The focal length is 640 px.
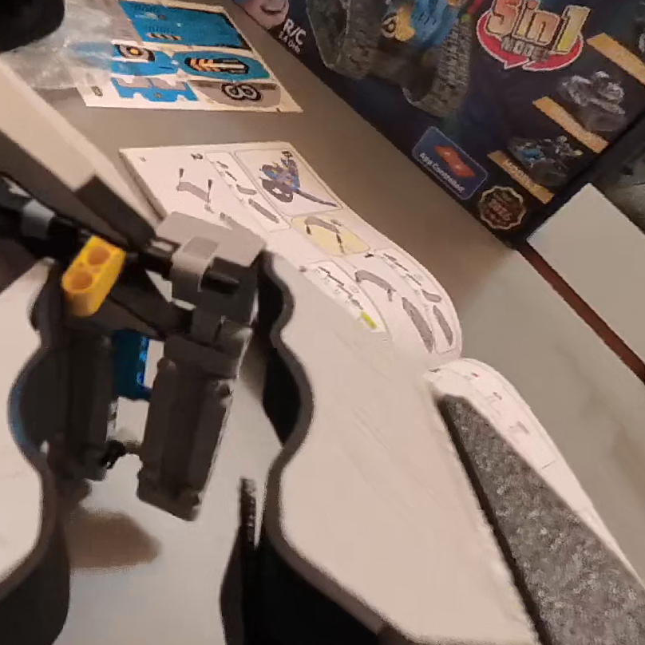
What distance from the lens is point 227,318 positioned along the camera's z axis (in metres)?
0.146

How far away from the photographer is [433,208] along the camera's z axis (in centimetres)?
47.4

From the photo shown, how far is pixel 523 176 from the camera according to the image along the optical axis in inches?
18.22

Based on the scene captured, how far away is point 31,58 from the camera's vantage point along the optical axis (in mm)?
320

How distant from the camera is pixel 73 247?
0.475 feet

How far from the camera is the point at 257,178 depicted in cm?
38.6

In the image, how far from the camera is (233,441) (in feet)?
0.878
